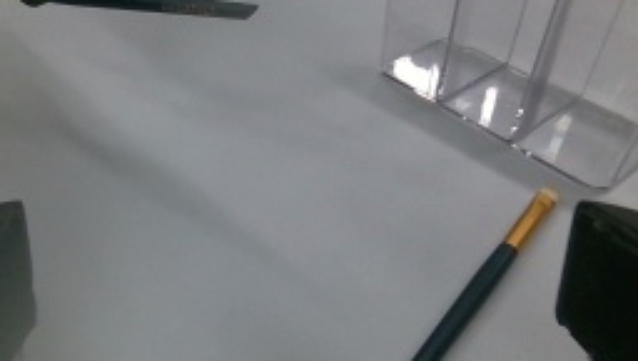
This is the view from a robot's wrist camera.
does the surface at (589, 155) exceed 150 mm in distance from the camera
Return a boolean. true
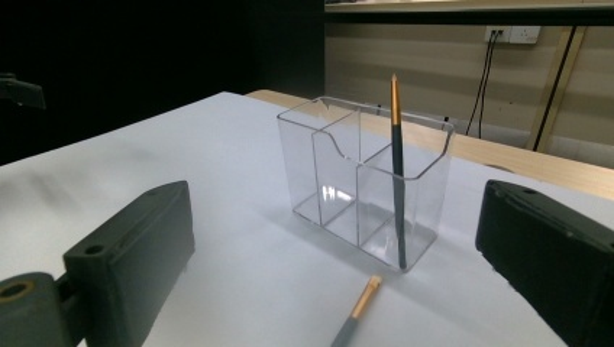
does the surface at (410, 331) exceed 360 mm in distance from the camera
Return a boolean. false
